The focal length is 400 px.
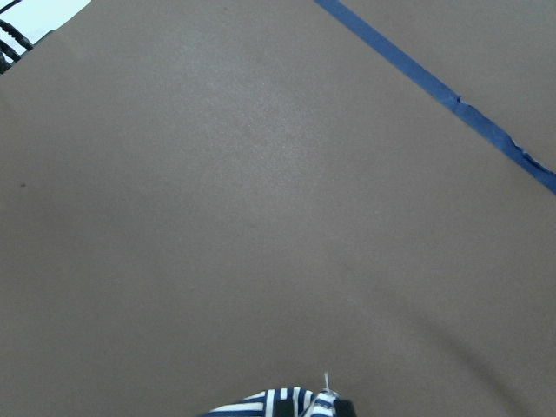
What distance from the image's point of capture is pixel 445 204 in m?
0.210

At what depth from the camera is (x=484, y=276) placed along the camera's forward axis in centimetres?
19.8

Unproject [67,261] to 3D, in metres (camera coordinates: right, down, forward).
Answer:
(-0.122, 0.032, 0.231)

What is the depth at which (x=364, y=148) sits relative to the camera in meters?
0.225

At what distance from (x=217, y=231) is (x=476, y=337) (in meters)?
0.141

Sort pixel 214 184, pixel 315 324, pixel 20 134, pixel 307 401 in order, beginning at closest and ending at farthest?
1. pixel 307 401
2. pixel 315 324
3. pixel 214 184
4. pixel 20 134

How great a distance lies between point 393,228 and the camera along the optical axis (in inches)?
8.30

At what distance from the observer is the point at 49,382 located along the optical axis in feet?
0.698

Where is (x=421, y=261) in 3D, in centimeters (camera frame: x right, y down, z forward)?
(7.3, 2.7, 20.4)

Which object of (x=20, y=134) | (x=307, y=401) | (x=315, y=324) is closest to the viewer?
(x=307, y=401)

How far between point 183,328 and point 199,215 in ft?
0.203

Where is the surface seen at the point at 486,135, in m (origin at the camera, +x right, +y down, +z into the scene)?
(0.112, -0.039, 0.217)

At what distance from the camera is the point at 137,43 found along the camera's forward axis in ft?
0.872

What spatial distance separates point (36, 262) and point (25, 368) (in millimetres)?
58

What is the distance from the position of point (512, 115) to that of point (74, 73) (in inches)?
10.64

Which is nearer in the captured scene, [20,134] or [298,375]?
[298,375]

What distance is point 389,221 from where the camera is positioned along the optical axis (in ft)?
0.696

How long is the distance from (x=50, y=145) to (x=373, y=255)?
209 mm

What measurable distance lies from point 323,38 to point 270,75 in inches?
1.57

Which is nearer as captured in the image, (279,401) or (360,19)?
(279,401)

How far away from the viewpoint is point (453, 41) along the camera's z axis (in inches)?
9.23

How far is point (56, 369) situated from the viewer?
0.702 feet

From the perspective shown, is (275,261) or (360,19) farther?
(360,19)
